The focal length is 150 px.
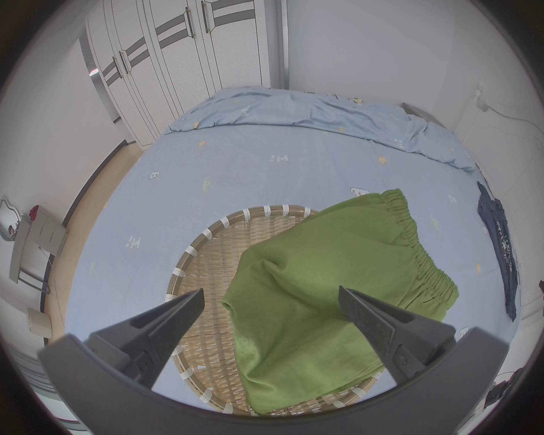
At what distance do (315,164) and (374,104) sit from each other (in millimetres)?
583

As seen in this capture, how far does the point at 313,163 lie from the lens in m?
0.370

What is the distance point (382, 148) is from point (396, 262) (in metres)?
0.493

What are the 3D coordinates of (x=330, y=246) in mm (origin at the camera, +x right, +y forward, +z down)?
(60, 143, 30)

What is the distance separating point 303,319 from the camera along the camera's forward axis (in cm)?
13.3

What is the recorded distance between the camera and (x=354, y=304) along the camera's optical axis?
0.070m

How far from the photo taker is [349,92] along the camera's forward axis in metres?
1.005

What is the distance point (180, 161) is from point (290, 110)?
1.417 ft

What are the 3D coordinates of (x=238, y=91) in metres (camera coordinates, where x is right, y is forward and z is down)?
(-0.175, 0.619, -0.670)

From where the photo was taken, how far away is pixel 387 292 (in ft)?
0.372

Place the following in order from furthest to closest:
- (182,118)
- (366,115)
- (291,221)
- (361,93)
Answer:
(361,93) > (182,118) > (366,115) > (291,221)

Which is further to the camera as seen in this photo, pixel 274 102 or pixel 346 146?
pixel 274 102

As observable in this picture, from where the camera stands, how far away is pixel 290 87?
1104 mm

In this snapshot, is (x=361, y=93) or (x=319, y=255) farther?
(x=361, y=93)

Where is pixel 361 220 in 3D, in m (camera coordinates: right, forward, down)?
(0.100, 0.148, 0.003)

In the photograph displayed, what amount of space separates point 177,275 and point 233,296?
0.221ft

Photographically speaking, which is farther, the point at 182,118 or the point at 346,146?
the point at 182,118

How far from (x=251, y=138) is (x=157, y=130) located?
1374 mm

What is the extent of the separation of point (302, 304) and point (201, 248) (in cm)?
13.6

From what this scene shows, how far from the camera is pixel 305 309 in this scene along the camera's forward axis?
0.141 metres

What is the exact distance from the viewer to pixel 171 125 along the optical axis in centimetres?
57.3

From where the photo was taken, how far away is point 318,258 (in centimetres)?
14.1

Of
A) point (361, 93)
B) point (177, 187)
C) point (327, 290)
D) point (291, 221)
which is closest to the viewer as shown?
point (327, 290)
